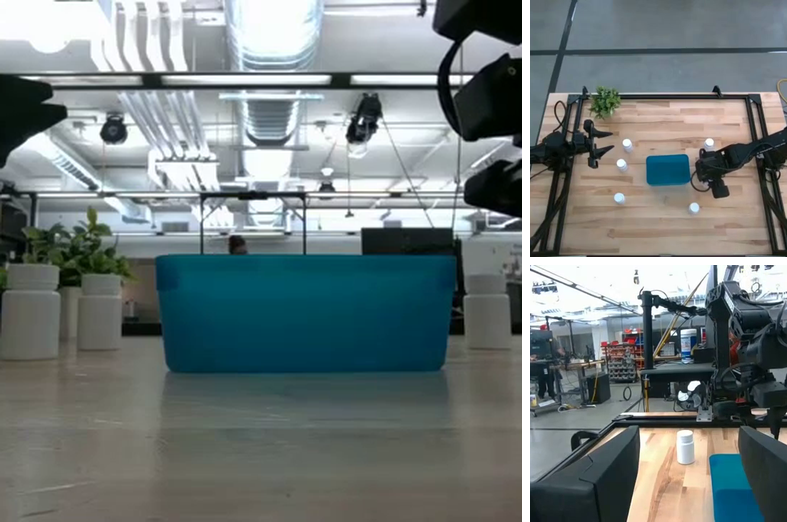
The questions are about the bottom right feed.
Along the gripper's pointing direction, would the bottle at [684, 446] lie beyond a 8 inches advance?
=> yes
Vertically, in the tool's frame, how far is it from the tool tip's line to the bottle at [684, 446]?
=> down 8.7 inches
